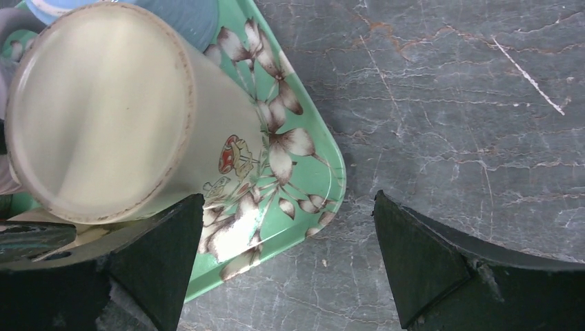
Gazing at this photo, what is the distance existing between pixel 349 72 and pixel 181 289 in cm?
18.2

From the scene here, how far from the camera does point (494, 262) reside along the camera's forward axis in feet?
0.21

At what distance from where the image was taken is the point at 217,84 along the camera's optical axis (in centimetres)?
15.1

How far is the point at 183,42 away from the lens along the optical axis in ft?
0.44

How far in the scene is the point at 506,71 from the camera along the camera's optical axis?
201mm

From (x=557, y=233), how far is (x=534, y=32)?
13.3 cm

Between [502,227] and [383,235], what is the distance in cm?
11.6

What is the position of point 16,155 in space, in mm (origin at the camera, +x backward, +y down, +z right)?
(-139, -5, -129)

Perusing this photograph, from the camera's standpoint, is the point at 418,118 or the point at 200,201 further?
the point at 418,118

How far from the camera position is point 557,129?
0.631ft

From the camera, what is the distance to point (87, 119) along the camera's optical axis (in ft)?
0.44

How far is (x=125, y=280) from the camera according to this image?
0.260 ft

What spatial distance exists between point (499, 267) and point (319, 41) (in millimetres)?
207

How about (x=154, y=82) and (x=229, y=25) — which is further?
(x=229, y=25)

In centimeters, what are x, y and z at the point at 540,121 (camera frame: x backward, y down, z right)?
(-19.5, -3.0, 16.4)

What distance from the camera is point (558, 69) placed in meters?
0.19

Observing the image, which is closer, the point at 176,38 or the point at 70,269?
the point at 70,269

